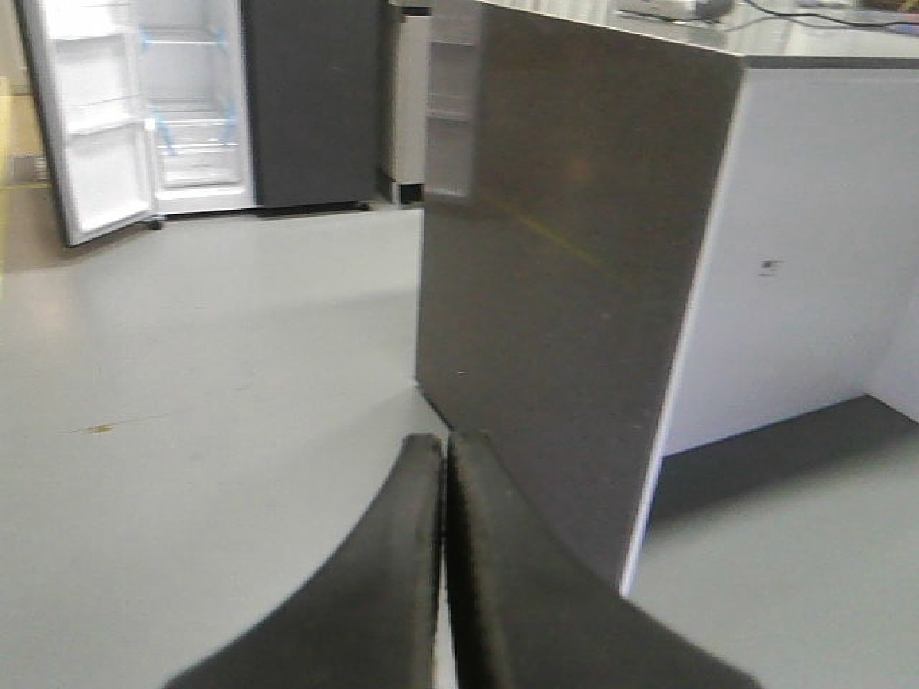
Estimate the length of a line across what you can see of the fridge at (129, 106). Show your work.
Physical size ≈ 71.9 cm
Edge pixels: (42, 123), (245, 84)
Size in pixels = √((245 − 42)² + (123 − 84)²) = 207 px
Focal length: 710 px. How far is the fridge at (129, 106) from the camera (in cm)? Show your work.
Distance = focal length × physical size ÷ size in pixels = 710 × 71.9 ÷ 207 = 246.6 cm
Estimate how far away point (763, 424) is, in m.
1.739
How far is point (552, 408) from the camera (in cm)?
124.4
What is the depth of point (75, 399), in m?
1.649
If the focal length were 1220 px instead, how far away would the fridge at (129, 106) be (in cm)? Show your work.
Distance = focal length × physical size ÷ size in pixels = 1220 × 71.9 ÷ 207 = 423.8 cm
